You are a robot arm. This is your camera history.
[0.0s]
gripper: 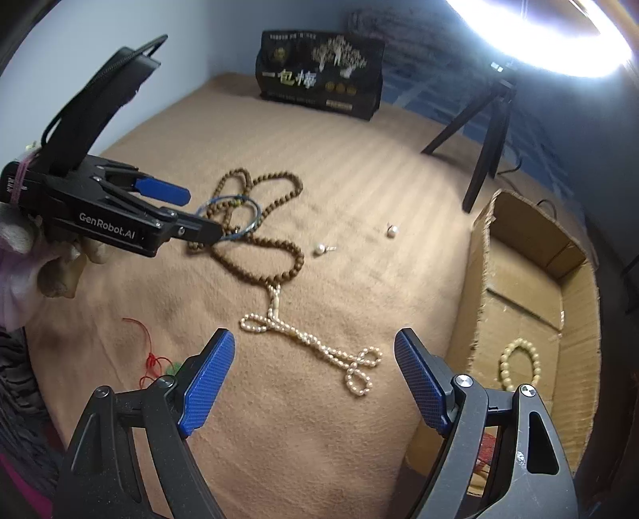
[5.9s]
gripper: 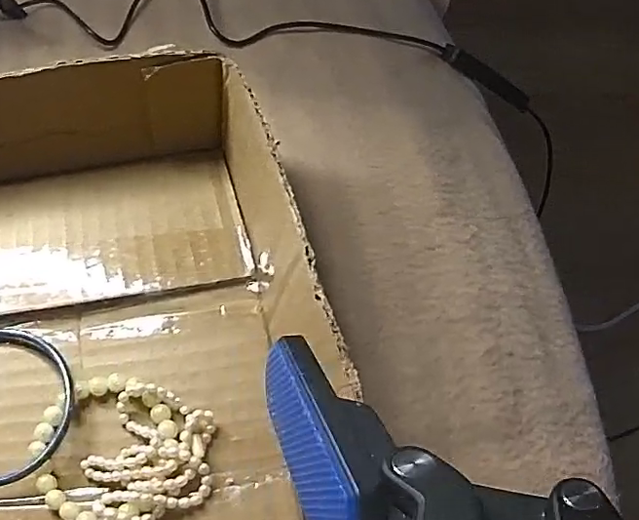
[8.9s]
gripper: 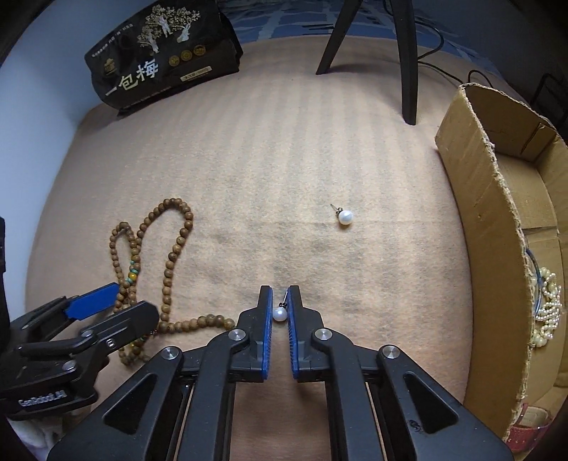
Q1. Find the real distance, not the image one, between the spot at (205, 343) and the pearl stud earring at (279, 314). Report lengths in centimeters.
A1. 5.3 cm

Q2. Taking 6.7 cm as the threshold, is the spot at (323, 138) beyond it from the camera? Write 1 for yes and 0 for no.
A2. 1

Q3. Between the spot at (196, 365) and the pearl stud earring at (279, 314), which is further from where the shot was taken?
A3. the pearl stud earring at (279, 314)

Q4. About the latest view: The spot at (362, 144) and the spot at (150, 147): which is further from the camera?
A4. the spot at (150, 147)

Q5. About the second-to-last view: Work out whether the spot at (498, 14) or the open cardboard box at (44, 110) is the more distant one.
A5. the spot at (498, 14)

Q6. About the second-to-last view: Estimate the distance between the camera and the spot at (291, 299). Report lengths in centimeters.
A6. 21.4 cm

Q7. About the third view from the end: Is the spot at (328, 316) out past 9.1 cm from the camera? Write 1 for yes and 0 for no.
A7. 1

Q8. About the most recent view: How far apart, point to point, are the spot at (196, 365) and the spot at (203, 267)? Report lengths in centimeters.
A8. 8.2 cm

